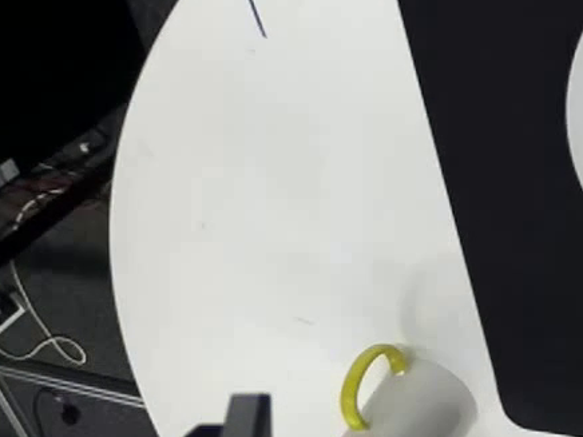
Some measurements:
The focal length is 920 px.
Which is closer to the camera if you compare the point at (516,87) and the point at (35,429)?

the point at (516,87)

Of the point at (143,138) and the point at (56,169), which sits deeper in the scene?

the point at (56,169)

Please report the distance between the lens and the point at (298,380).

801 millimeters

camera distance: the point at (510,197) less than the point at (137,406)?

yes

Not the pixel distance, the real one: how far is the point at (143,138) from the point at (298,380)?

248 millimeters

